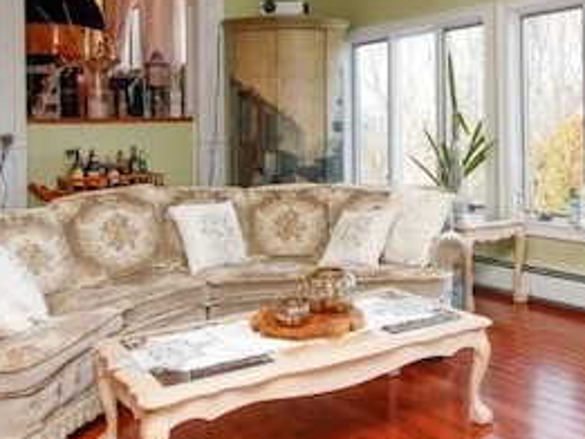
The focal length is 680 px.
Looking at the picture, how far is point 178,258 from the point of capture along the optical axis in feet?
14.6

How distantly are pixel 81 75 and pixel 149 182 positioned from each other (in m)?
1.19

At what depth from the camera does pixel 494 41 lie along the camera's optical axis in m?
5.15

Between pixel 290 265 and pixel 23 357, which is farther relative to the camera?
pixel 290 265

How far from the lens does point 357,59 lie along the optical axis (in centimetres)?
679

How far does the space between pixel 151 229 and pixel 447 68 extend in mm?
2930

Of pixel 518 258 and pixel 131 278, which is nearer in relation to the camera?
pixel 131 278

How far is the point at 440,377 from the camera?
3696 millimetres

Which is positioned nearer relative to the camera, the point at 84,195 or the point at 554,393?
the point at 554,393

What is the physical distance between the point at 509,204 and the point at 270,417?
288 centimetres

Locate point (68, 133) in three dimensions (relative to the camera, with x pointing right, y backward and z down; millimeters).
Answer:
(-1891, -5981, -770)

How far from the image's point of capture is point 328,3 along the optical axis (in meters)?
6.86

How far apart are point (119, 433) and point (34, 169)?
3322 mm

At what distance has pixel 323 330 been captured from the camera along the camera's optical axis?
2835 millimetres

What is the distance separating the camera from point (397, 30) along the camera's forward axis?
612cm

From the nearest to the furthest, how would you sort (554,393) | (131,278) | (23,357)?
(23,357) → (554,393) → (131,278)

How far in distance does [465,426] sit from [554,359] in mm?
1075

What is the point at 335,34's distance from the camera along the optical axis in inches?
243

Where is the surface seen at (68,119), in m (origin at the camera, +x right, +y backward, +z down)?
(-1.88, -5.93, -0.88)

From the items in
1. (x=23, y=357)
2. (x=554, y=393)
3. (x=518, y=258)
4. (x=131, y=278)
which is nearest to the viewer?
(x=23, y=357)

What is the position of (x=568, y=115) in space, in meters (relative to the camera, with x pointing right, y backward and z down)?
(2.10, -4.88, -0.79)

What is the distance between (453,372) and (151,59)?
14.8ft

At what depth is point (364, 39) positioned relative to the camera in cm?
654
